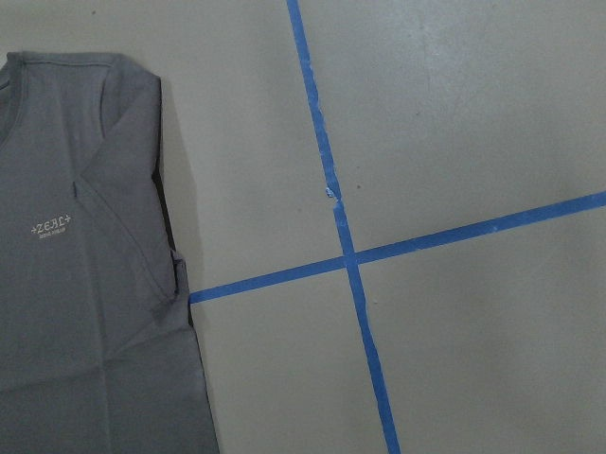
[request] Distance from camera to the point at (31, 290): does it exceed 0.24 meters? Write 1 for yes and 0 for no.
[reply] 1
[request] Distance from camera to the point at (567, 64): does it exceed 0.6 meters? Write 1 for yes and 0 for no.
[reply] 0
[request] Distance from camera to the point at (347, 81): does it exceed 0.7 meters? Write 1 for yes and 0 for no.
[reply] 0
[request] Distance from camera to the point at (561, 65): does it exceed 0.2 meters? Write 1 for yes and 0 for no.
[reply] 1
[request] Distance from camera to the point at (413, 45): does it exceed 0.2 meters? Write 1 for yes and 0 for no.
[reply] 1
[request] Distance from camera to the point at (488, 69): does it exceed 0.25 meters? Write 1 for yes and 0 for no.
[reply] 1
